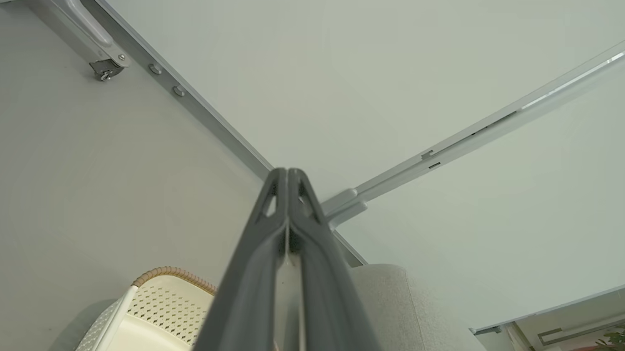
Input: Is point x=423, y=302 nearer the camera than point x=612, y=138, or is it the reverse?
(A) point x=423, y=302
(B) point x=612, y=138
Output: (A) point x=423, y=302
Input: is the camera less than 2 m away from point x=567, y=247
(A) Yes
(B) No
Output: (A) Yes
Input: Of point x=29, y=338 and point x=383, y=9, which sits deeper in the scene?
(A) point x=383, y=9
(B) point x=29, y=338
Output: (A) point x=383, y=9
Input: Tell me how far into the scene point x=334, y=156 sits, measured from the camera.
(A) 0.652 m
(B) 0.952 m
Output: (B) 0.952 m
